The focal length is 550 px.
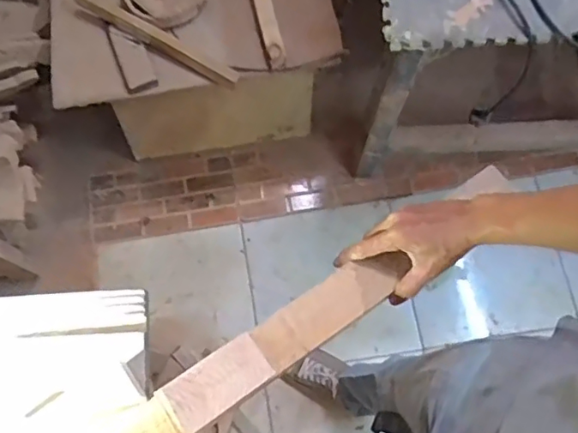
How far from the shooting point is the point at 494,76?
1.565m

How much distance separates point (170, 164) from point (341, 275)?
93.9 cm

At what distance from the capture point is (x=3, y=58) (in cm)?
122.0

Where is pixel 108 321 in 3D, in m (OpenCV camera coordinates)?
(-0.210, 0.121, 0.625)

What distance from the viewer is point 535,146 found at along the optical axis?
4.608 ft

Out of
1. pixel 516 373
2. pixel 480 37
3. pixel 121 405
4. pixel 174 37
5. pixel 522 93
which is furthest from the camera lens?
pixel 522 93

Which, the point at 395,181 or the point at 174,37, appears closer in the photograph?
the point at 174,37

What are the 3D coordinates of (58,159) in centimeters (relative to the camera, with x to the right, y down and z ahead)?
(-62.5, -15.4, 146.2)

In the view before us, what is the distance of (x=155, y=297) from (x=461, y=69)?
981mm

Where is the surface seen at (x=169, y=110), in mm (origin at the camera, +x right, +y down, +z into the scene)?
(-282, -250, 1286)

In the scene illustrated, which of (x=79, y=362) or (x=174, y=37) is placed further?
(x=174, y=37)

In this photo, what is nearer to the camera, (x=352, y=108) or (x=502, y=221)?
(x=502, y=221)

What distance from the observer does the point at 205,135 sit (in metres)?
1.427

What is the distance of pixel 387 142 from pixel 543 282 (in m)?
0.583

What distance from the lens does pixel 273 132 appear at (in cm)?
147.7

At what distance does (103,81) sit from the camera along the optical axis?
1156 millimetres

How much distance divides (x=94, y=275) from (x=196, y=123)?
46.2 cm

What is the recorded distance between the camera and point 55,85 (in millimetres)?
1166

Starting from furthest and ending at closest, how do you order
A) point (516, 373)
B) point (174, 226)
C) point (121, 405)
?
point (174, 226), point (121, 405), point (516, 373)

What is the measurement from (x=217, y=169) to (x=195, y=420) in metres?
0.980

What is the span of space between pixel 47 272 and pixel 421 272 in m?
1.044

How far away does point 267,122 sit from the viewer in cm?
144.0

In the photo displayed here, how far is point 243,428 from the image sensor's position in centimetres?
131.1
